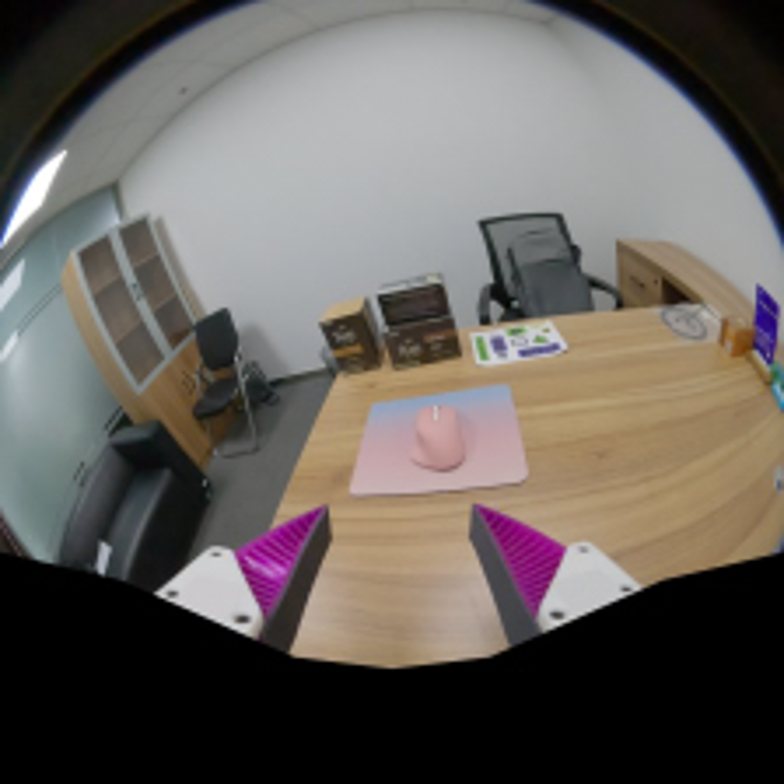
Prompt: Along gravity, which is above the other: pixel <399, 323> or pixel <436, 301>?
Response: pixel <436, 301>

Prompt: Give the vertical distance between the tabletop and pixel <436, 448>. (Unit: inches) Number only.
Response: 1.1

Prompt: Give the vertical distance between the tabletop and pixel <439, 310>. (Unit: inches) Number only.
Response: 4.5

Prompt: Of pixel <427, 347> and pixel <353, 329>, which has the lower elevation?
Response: pixel <427, 347>

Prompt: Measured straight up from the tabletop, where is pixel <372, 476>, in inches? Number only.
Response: 0.0

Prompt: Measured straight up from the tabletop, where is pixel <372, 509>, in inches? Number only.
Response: 0.0

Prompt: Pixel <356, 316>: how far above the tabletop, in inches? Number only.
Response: 5.5

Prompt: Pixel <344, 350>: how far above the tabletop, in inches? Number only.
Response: 2.8

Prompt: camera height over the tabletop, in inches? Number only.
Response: 14.0

